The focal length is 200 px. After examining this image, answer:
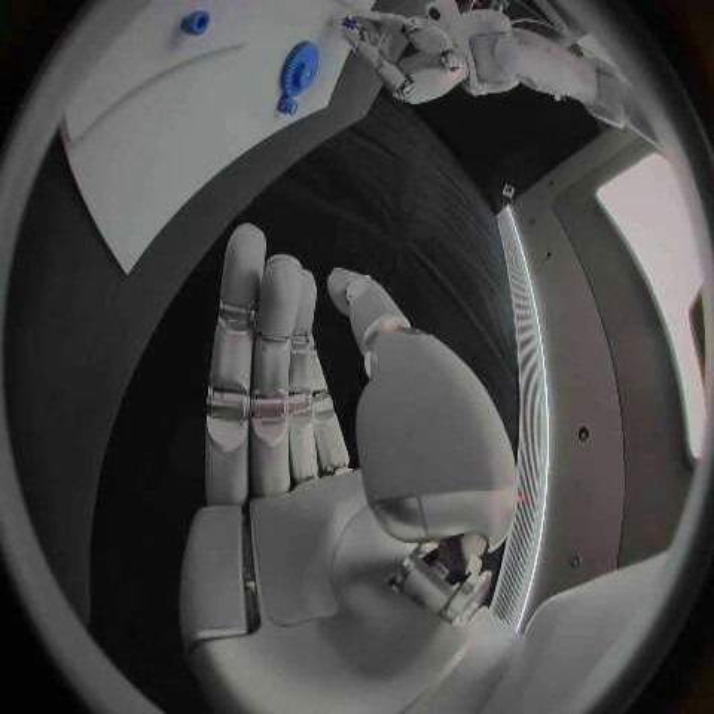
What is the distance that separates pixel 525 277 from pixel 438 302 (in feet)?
5.36

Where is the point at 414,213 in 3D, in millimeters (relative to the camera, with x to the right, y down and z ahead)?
(361, -657, 1005)

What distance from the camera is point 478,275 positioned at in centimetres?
124.8

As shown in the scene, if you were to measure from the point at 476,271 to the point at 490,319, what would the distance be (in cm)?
30.3

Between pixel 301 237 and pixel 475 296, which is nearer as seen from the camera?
pixel 301 237

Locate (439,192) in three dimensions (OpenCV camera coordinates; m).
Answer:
(0.693, -1.031, 1.283)

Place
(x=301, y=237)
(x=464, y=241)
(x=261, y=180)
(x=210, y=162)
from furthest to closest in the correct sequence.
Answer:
(x=464, y=241), (x=301, y=237), (x=261, y=180), (x=210, y=162)

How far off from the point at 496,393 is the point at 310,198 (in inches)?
51.26

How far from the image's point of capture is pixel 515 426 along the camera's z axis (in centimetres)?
111.4

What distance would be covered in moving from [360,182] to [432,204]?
1.997 ft

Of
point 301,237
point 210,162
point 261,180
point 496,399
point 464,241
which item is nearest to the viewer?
point 210,162

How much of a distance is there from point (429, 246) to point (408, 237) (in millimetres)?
162

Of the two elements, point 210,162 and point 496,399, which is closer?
point 210,162

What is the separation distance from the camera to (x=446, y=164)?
64.62 inches

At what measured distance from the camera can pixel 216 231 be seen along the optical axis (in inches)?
8.47

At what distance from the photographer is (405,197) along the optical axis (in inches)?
39.58

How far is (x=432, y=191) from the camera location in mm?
1221

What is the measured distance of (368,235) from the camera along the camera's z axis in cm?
78.4

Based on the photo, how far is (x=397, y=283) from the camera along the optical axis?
80.3cm

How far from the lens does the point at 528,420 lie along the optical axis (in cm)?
106.7

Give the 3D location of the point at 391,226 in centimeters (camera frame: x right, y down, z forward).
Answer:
(19.5, -49.9, 87.4)

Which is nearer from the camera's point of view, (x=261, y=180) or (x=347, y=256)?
(x=261, y=180)

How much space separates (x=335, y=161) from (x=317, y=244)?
48.0 cm
